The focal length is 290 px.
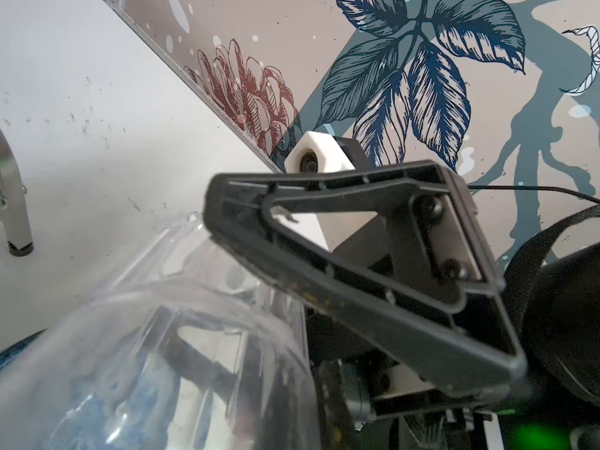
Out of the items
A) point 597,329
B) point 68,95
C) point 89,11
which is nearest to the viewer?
point 597,329

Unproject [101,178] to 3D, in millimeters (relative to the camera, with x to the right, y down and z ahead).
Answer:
(-232, -51, 344)

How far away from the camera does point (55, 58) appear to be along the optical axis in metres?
0.383

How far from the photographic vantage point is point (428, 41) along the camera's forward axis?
1.236 feet

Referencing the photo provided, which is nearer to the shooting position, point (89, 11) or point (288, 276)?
point (288, 276)

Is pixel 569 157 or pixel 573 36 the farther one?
pixel 569 157

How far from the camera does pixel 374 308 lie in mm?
67

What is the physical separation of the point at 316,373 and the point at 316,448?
22 mm

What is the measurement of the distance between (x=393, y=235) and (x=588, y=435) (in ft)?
0.526

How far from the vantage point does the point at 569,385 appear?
133 millimetres

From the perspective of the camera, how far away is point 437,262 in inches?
3.48

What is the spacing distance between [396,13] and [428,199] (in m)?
0.390

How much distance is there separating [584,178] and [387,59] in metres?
0.306

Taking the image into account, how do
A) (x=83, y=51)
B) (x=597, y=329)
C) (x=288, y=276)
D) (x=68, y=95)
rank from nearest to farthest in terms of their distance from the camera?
(x=288, y=276) → (x=597, y=329) → (x=68, y=95) → (x=83, y=51)

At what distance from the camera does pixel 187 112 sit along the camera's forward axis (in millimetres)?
469

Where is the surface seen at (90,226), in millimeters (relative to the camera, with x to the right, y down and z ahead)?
(-221, 1, 314)

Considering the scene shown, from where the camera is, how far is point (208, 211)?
0.218 feet

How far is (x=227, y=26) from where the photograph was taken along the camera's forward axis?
19.37 inches

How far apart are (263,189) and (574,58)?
0.445 metres

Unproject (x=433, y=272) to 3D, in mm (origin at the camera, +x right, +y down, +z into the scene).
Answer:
(38, 13, 84)

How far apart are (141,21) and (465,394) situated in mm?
736

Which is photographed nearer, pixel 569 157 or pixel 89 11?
pixel 569 157

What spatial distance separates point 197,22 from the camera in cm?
51.4
